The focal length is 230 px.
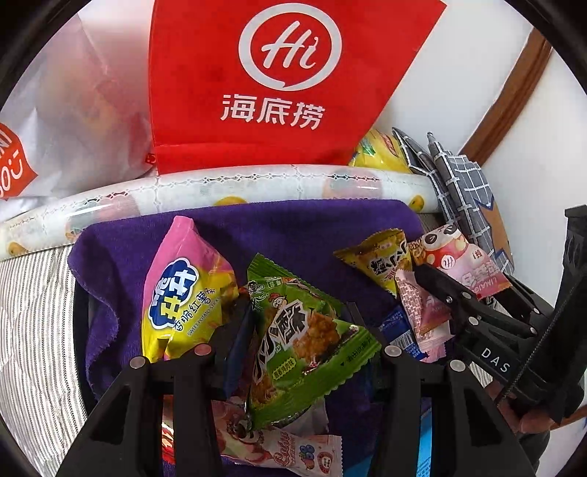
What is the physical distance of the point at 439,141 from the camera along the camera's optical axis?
42.9 cm

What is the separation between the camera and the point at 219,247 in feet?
0.583

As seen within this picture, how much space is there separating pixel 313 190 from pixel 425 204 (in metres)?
0.193

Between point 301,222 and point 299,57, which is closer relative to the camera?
point 299,57

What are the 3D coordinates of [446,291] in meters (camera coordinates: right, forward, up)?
(0.101, 0.129, -0.028)

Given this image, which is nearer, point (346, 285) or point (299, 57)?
point (299, 57)

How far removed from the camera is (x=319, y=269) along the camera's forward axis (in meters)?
0.204

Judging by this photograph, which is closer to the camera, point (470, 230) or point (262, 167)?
point (262, 167)

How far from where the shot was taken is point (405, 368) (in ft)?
0.207

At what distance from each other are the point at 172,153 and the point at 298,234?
14.8cm

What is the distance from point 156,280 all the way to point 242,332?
0.059 metres

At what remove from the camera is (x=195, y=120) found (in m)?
0.162

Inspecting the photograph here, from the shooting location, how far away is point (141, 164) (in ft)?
0.644

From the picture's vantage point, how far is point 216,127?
6.91 inches

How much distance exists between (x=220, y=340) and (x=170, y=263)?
5.4 centimetres

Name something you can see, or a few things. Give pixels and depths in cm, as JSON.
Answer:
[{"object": "paper roll", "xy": [220, 184], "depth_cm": 17.0}, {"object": "cloth", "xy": [294, 228], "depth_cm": 20.7}, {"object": "yellow-pink bag", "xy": [183, 290], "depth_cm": 9.9}, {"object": "red bag", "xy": [275, 81], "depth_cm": 15.0}, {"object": "green packet", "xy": [297, 338], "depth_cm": 8.1}, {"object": "small yellow packet", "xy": [382, 261], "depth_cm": 18.6}]

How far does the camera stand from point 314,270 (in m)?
0.202

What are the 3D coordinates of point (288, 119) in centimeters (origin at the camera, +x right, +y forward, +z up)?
(-0.9, 18.8, 12.3)
